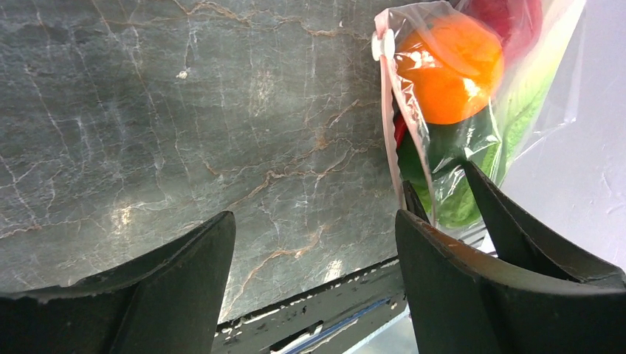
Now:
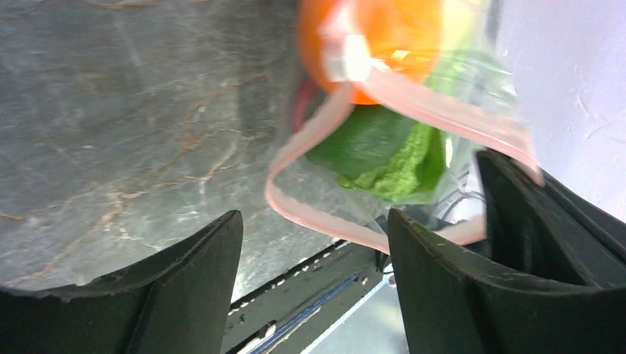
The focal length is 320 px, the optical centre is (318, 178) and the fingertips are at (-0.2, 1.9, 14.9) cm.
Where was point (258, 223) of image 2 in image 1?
[339, 225]
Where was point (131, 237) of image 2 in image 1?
[265, 210]
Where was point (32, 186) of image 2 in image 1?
[230, 151]
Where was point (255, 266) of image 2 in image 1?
[326, 263]
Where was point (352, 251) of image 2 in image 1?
[391, 273]
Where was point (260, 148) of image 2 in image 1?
[359, 161]
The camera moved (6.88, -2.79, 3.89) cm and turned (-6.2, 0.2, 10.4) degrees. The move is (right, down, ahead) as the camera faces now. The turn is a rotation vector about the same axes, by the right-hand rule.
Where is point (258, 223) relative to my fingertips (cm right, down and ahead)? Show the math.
Same point in image 1: (339, 225)
Lens distortion: small
Corrected for the turn = (339, 225) rotated by (6.2, -0.2, -10.4) degrees = (343, 186)
Disparity in x = 343 - 258 = 85 px
Pixels from centre = 343 - 318 = 25 px
Depth = (focal length × move right - pixels from centre × move ahead) / disparity = (320 × 6.88 - 25 × 3.89) / 85 = (2201.6 - 97.25) / 85 = 2104.35 / 85 = 24.8 cm
Right of the camera = (x - centre x) × depth / focal length = (258 - 318) × 24.8 / 320 = -4.7 cm
Down from the camera = (y - centre y) × depth / focal length = (223 - 178) × 24.8 / 320 = 3.5 cm
From the fingertips = (right, down, depth) - fingertips = (-4.7, 3.5, 24.8) - (-0.2, 1.9, 14.9) = (-4.5, 1.6, 9.9) cm
Is that point where the fingertips would close? no
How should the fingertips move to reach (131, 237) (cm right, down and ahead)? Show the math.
Same point in image 1: (265, 210)
Lens distortion: small
Corrected for the turn = (265, 210) rotated by (6.2, -0.2, -10.4) degrees = (268, 185)
Disparity in x = 268 - 131 = 137 px
Pixels from centre = 268 - 318 = -50 px
Depth = (focal length × move right - pixels from centre × move ahead) / disparity = (320 × 6.88 - (-50) × 3.89) / 137 = (2201.6 - (-194.5)) / 137 = 2396.1 / 137 = 17.5 cm
Right of the camera = (x - centre x) × depth / focal length = (131 - 318) × 17.5 / 320 = -10.2 cm
Down from the camera = (y - centre y) × depth / focal length = (237 - 178) × 17.5 / 320 = 3.2 cm
From the fingertips = (right, down, depth) - fingertips = (-10.2, 3.2, 17.5) - (-0.2, 1.9, 14.9) = (-10.0, 1.3, 2.6) cm
Is that point where the fingertips would close? no
